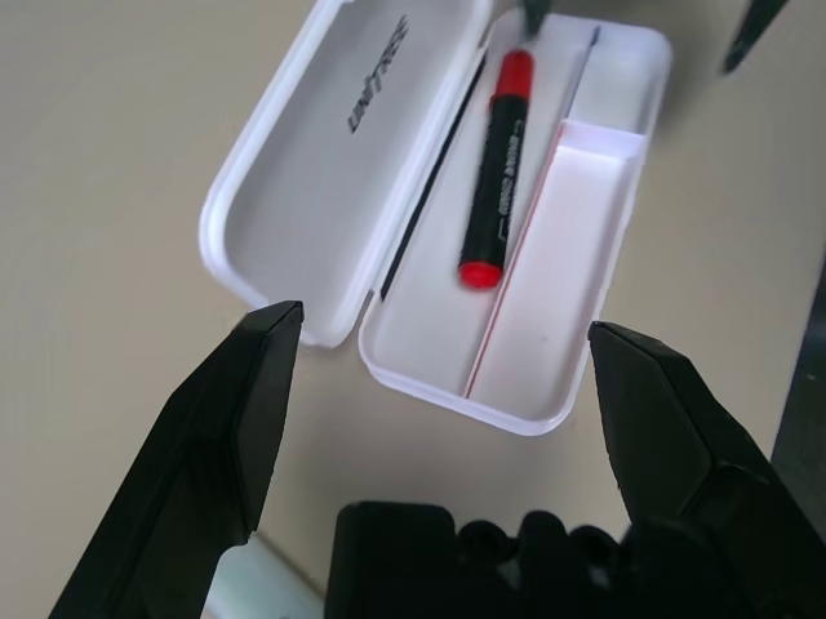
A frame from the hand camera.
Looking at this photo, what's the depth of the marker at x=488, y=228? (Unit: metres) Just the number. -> 0.208
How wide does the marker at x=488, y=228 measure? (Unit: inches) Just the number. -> 0.7
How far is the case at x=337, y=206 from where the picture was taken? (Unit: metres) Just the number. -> 0.186
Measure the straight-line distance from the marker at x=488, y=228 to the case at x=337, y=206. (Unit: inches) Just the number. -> 2.5
